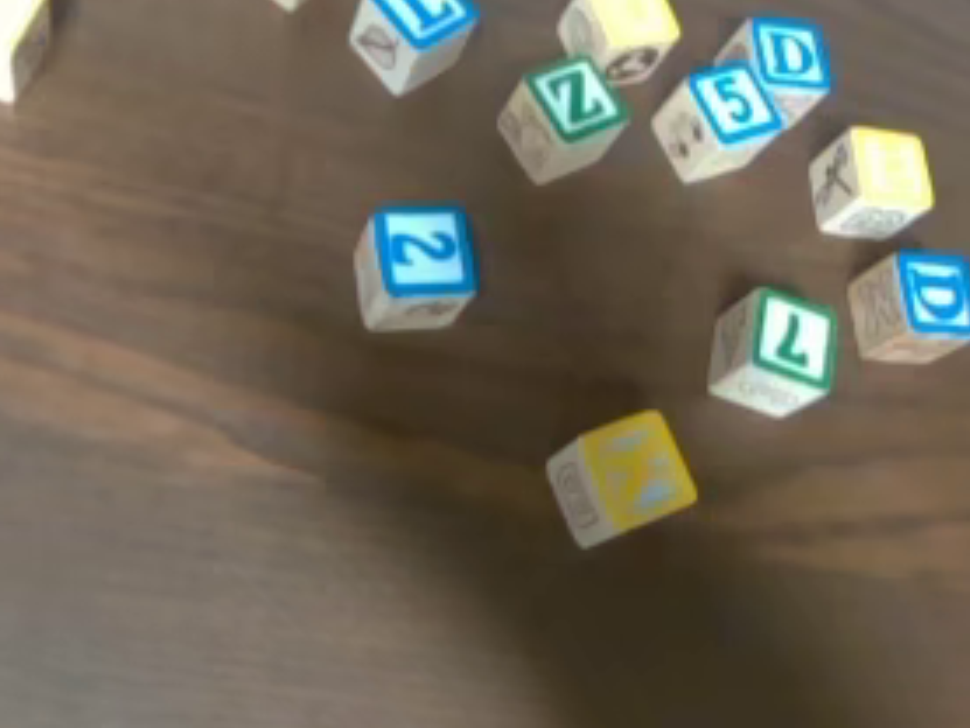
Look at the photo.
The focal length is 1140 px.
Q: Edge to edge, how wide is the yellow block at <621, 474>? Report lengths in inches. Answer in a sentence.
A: The real width of the yellow block at <621, 474> is roughly 1.7 inches.
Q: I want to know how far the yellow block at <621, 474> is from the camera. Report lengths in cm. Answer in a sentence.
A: The camera sees the yellow block at <621, 474> at a depth of 34.1 centimeters.
